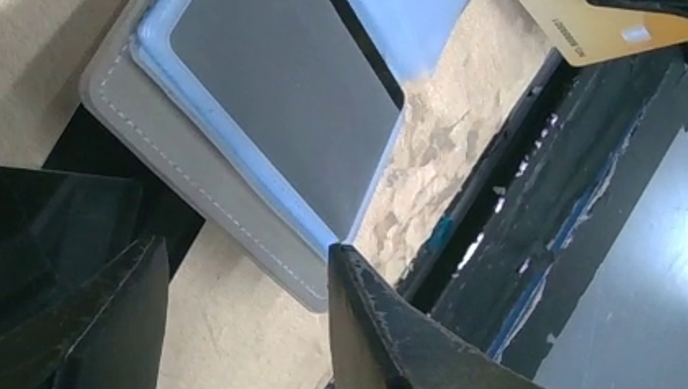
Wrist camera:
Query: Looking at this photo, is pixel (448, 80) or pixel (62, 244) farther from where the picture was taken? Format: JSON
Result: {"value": "pixel (448, 80)"}
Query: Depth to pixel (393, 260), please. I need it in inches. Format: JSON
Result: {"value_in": 10.9}
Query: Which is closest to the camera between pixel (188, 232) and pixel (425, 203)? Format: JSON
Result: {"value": "pixel (188, 232)"}
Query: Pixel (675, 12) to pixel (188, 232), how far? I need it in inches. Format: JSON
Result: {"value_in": 6.6}
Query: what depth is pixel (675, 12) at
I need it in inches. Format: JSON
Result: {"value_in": 9.1}
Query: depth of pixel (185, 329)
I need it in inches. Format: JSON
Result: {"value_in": 8.4}
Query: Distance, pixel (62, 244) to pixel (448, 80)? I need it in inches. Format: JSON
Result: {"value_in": 6.0}
